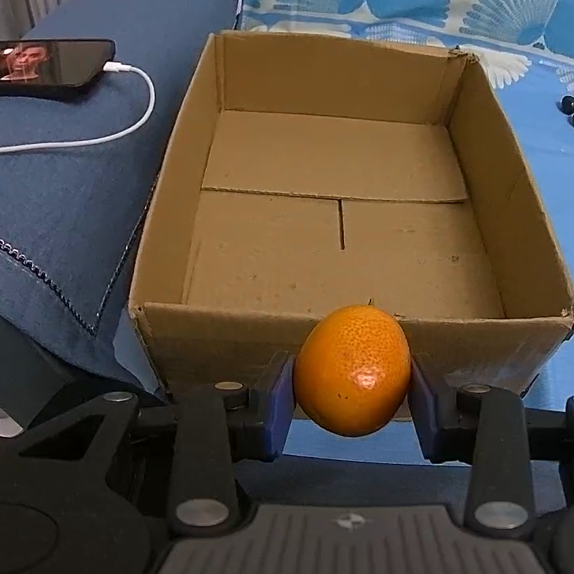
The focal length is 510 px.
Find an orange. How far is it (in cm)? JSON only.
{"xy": [352, 379], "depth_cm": 13.1}
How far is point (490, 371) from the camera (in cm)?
33.6
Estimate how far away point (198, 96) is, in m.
0.434
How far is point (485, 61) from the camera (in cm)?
72.1
